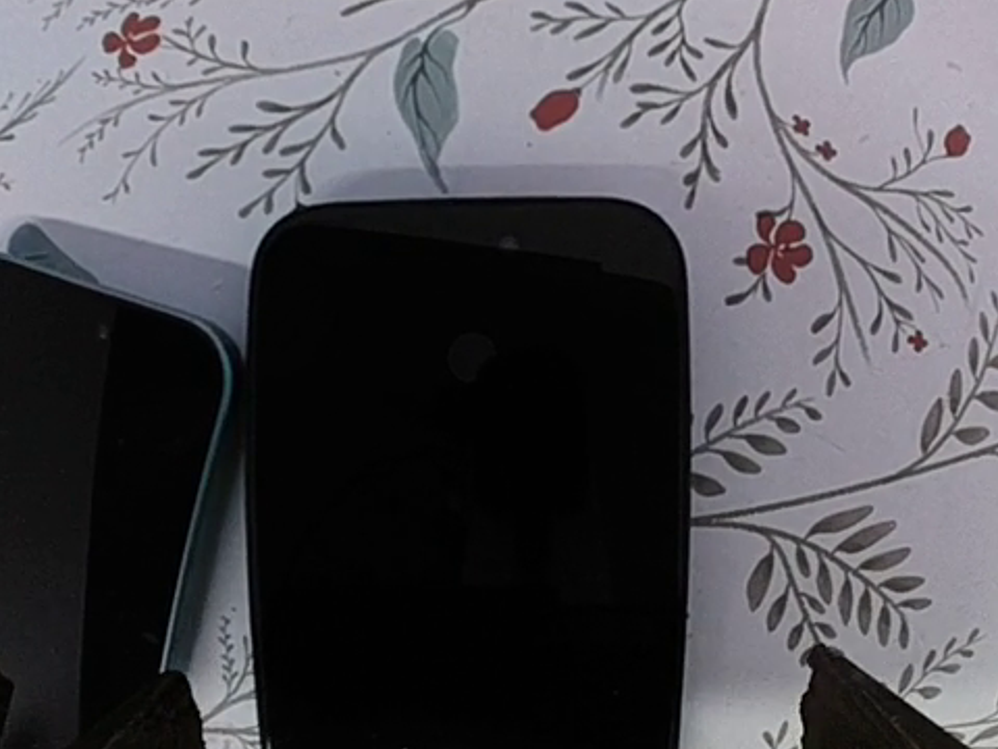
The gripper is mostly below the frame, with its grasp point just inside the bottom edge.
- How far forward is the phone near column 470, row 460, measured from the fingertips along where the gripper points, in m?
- Roughly 0.029 m.
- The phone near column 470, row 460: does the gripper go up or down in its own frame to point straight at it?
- Up.
